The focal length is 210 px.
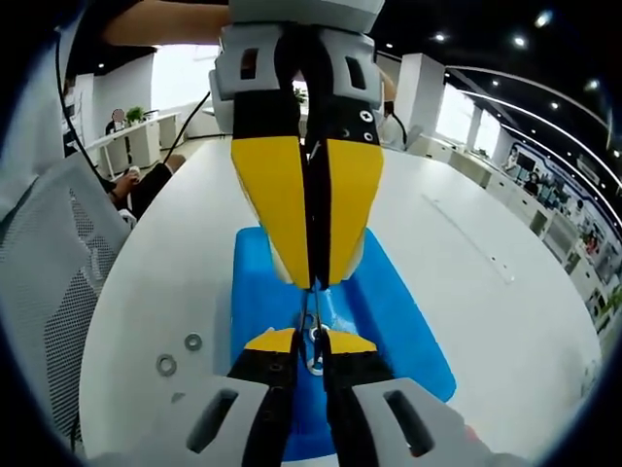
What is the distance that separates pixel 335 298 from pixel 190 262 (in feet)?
0.523

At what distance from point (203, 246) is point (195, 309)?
3.43 inches

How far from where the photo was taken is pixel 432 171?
0.673m

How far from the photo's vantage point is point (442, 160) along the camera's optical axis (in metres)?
2.502

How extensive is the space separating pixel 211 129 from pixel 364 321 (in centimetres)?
470.8

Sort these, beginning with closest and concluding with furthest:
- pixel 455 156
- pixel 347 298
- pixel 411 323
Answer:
pixel 411 323
pixel 347 298
pixel 455 156

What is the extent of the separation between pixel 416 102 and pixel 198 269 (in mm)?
4468

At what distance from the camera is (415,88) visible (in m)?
2.832

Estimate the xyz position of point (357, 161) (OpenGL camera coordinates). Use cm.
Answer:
(1.5, 2.5, -6.3)

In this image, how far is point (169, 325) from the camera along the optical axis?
0.135 m

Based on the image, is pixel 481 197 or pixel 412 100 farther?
pixel 412 100

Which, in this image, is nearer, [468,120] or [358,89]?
[358,89]

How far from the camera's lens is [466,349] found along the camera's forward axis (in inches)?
5.65

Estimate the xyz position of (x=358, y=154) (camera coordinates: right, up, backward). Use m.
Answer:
(0.015, 0.028, -0.063)

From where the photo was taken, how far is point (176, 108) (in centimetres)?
300.7

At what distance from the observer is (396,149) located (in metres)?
1.894

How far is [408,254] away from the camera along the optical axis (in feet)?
0.834
